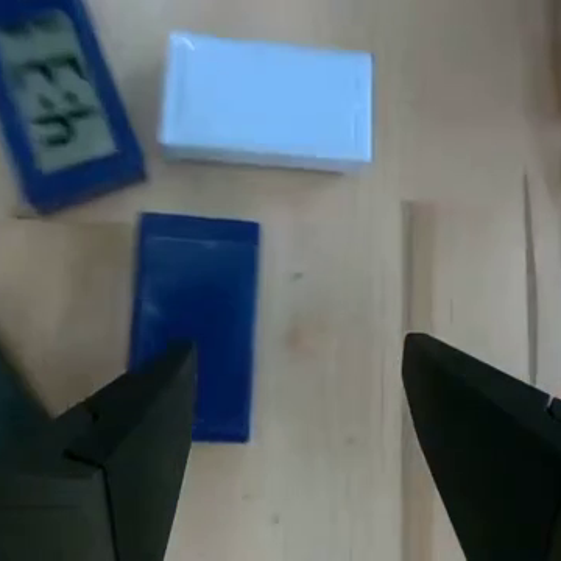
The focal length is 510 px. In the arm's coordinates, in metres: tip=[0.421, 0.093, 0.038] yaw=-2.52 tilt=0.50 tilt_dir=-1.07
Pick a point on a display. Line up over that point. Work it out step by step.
Display: pixel (52, 97)
Going straight down, the gripper lands at: (289, 362)
Offset right in the picture ≈ -0.069 m
Offset up in the picture ≈ 0.074 m
Picture right, in the arm's axes = (cos(yaw), sin(yaw)) = (cos(-2.52), sin(-2.52)) = (-0.813, -0.582)
Picture up, in the arm's axes = (-sin(yaw), cos(yaw)) = (0.582, -0.813)
Move = offset right · picture right + offset up · picture up = -0.069 · (-0.813, -0.582) + 0.074 · (0.582, -0.813) = (0.099, -0.020) m
Target = tip + move = (0.421, 0.093) + (0.099, -0.020) = (0.520, 0.073) m
Distance to move = √(0.099² + (-0.020)²) = 0.101 m
Lined up to begin with (within 0.02 m)? 0.101 ≥ 0.02, so no
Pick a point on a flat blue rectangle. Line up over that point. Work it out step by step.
Flat blue rectangle: pixel (194, 326)
Going straight down, the gripper lands at: (289, 362)
Offset right in the picture ≈ -0.027 m
Offset up in the picture ≈ 0.010 m
Picture right, in the arm's axes = (cos(yaw), sin(yaw)) = (cos(-2.52), sin(-2.52)) = (-0.813, -0.582)
Picture up, in the arm's axes = (-sin(yaw), cos(yaw)) = (0.582, -0.813)
Move = offset right · picture right + offset up · picture up = -0.027 · (-0.813, -0.582) + 0.010 · (0.582, -0.813) = (0.028, 0.008) m
Target = tip + move = (0.421, 0.093) + (0.028, 0.008) = (0.449, 0.101) m
Distance to move = √(0.028² + 0.008²) = 0.029 m
Lined up to begin with (within 0.02 m)? 0.029 ≥ 0.02, so no
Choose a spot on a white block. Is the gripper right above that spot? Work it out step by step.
White block: pixel (267, 102)
Going straight down, the gripper lands at: (289, 362)
Offset right in the picture ≈ -0.007 m
Offset up in the picture ≈ 0.075 m
Picture right, in the arm's axes = (cos(yaw), sin(yaw)) = (cos(-2.52), sin(-2.52)) = (-0.813, -0.582)
Picture up, in the arm's axes = (-sin(yaw), cos(yaw)) = (0.582, -0.813)
Move = offset right · picture right + offset up · picture up = -0.007 · (-0.813, -0.582) + 0.075 · (0.582, -0.813) = (0.049, -0.057) m
Target = tip + move = (0.421, 0.093) + (0.049, -0.057) = (0.470, 0.036) m
Distance to move = √(0.049² + (-0.057)²) = 0.075 m
Lined up (within 0.02 m)? 0.075 ≥ 0.02, so no
